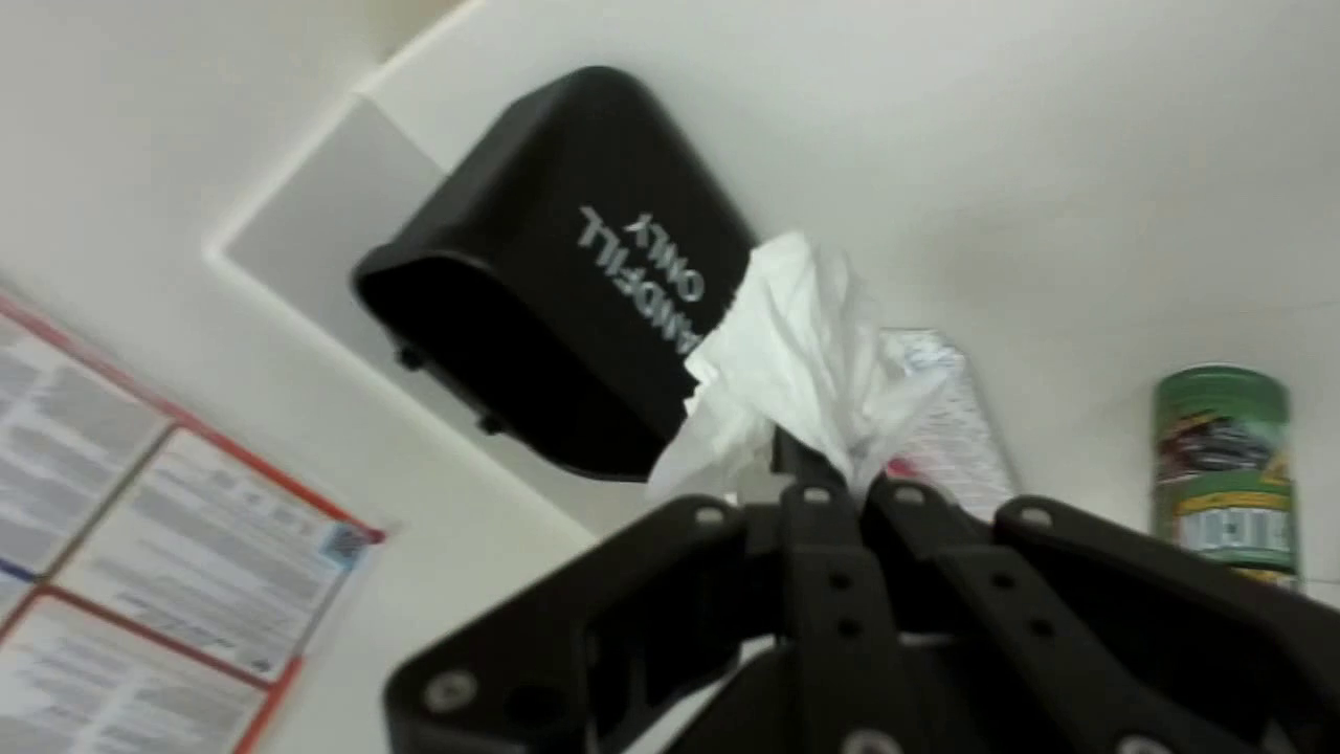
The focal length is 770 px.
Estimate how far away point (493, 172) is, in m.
0.363
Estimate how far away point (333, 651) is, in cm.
48.2
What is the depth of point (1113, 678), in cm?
7.8
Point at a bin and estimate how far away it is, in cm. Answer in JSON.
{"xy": [587, 209], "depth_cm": 37.1}
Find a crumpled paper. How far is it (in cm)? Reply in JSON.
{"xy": [802, 352], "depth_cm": 15.3}
